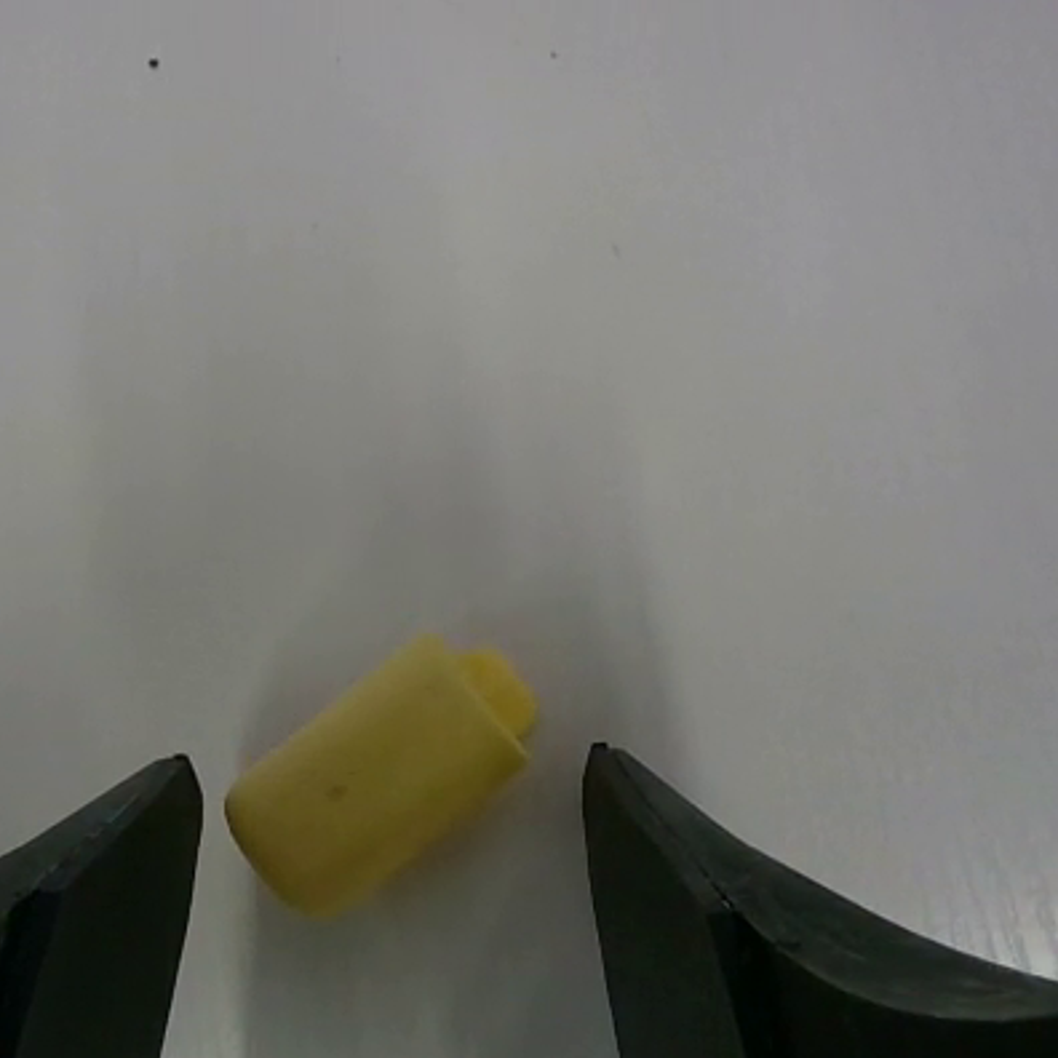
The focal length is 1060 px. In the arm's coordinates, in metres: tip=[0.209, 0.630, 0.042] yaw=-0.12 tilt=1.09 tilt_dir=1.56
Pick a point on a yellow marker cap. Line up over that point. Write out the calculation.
Yellow marker cap: at (407, 754)
Going straight down, the gripper lands at: (390, 777)
Gap right in the image ≈ 0.005 m
Gap up in the image ≈ 0.003 m
Image right, in the arm's axes = (cos(yaw), sin(yaw)) = (cos(-0.12), sin(-0.12)) = (0.993, -0.120)
Image up, in the arm's axes = (-sin(yaw), cos(yaw)) = (0.120, 0.993)
Move = gap right * image right + gap up * image up = 0.005 * (0.993, -0.120) + 0.003 * (0.120, 0.993) = (0.005, 0.002) m
Target = tip + move = (0.209, 0.630) + (0.005, 0.002) = (0.214, 0.632) m
Length of the move = sqrt(0.005^2 + 0.002^2) = 0.005 m
Lined up before moving (within 0.02 m)? 0.005 < 0.02, so yes
